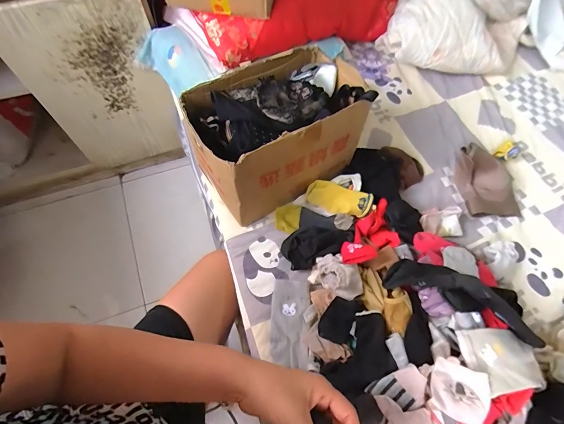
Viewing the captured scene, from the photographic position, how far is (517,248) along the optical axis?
2.230 feet

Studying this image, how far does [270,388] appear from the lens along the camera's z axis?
324 mm

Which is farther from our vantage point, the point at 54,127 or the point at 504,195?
the point at 54,127

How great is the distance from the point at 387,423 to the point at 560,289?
0.47 m

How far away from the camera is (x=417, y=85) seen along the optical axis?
0.91 metres

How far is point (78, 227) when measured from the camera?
120.5cm

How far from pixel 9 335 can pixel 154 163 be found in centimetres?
104.6

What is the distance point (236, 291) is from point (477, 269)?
1.437ft

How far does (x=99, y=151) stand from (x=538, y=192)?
1301 millimetres

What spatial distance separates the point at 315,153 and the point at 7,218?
3.927 feet

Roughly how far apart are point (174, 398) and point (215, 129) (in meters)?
0.40

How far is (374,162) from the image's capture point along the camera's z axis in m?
0.71

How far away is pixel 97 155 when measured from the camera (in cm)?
111.5

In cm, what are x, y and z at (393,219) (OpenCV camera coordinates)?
(22.4, 1.6, 64.0)

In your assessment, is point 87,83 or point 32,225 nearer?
point 87,83

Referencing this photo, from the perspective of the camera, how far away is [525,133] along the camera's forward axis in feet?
2.75

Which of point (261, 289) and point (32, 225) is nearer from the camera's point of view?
point (261, 289)

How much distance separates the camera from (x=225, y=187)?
0.57m

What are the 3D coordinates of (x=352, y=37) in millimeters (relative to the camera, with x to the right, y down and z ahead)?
(207, -510, 932)

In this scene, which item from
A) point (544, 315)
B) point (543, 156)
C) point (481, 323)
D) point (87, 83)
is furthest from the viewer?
point (87, 83)

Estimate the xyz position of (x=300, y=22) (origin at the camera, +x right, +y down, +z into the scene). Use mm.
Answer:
(46, -473, 797)

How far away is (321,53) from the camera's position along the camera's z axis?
2.172 ft

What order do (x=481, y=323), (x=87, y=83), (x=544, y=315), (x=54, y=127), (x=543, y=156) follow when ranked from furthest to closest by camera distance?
(x=54, y=127), (x=87, y=83), (x=543, y=156), (x=544, y=315), (x=481, y=323)
